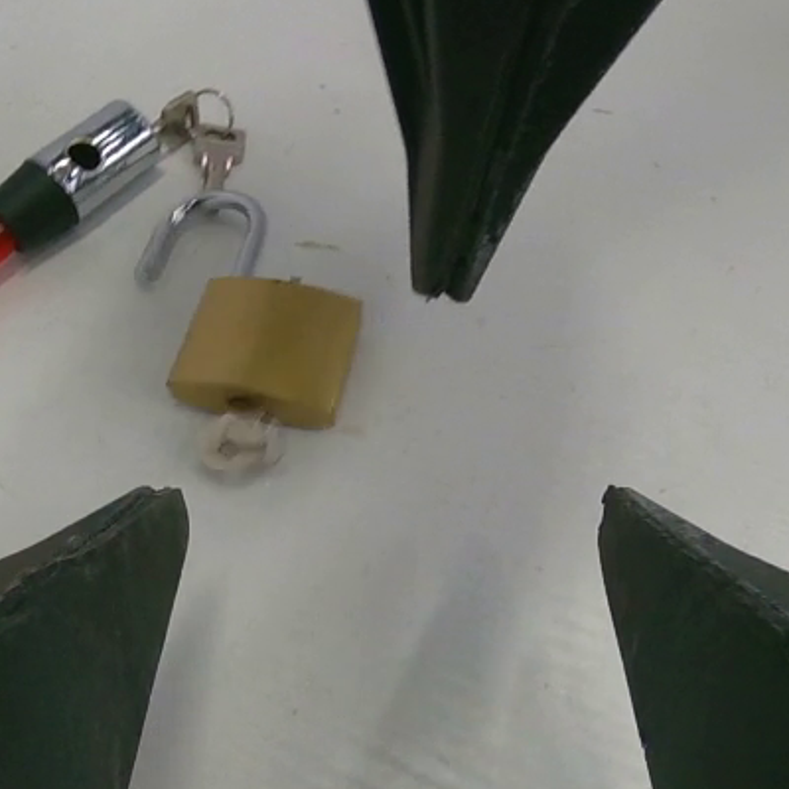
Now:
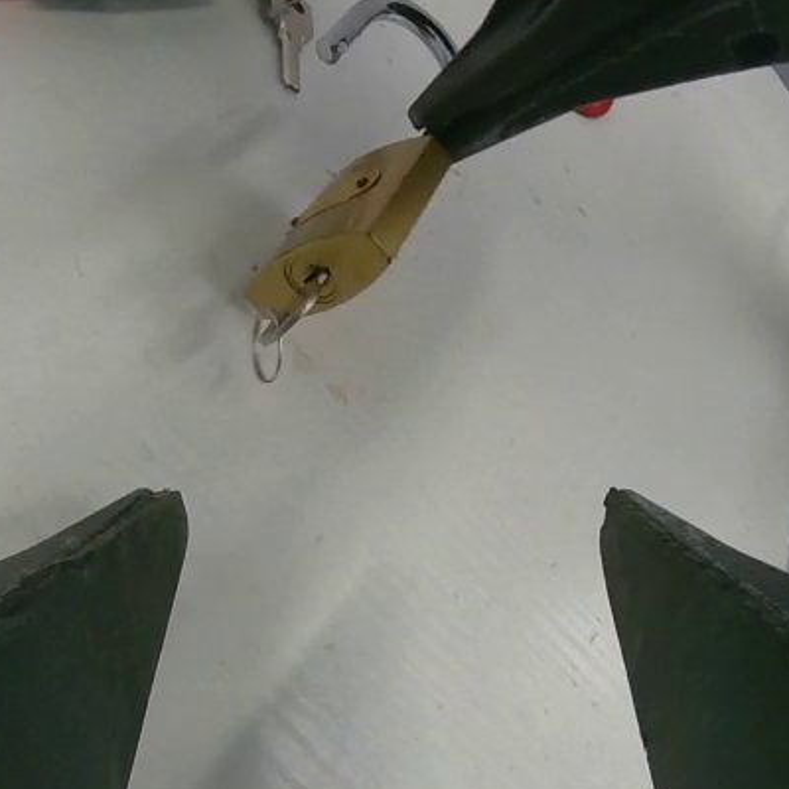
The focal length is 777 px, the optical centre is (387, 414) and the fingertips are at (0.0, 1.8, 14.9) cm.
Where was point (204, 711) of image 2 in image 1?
[287, 757]
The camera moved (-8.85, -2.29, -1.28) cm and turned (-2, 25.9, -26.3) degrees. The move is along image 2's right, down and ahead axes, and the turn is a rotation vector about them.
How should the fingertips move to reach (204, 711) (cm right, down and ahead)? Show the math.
Same point in image 1: (287, 757)
Lens distortion: small
With the camera's turn undone = (287, 757) rotated by (2, -25.9, 26.3) degrees = (-288, 614)
Disparity in x = -288 − 204 = -492 px
Pixels from centre = -288 − 387 = -675 px
Depth = (focal length × move right − pixels from centre × move ahead) ÷ disparity = (777 × (-8.85) − (-675) × (-1.28)) ÷ (-492) = (-6876.45 − 864) ÷ (-492) = -7740.45 ÷ (-492) = 15.7 cm
Right of the camera = (x − centre x) × depth ÷ focal length = (204 − 387) × 15.7 ÷ 777 = -3.7 cm
Down from the camera = (y − centre y) × depth ÷ focal length = (711 − 414) × 15.7 ÷ 777 = 6.0 cm
Offset = (right, down, depth) − fingertips = (-3.7, 6.0, 15.7) − (0.0, 1.8, 14.9) = (-3.7, 4.2, 0.8) cm
Between the fingers? no
